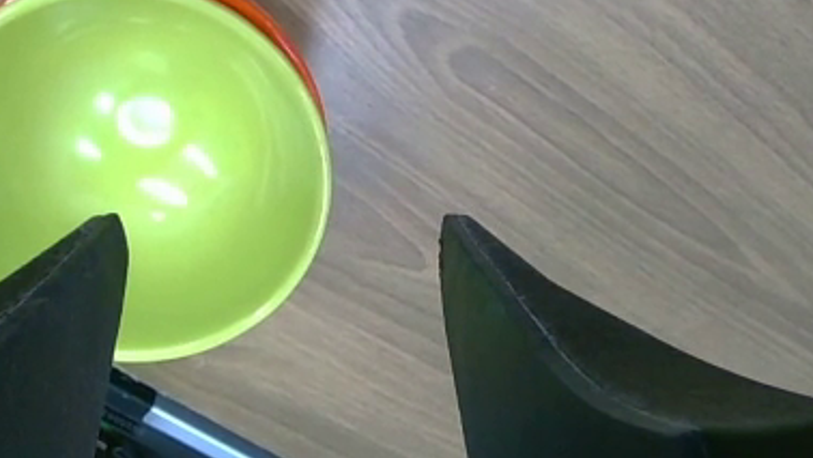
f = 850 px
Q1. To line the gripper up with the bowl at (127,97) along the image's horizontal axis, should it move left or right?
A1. left

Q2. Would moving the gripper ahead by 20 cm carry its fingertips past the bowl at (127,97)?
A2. yes

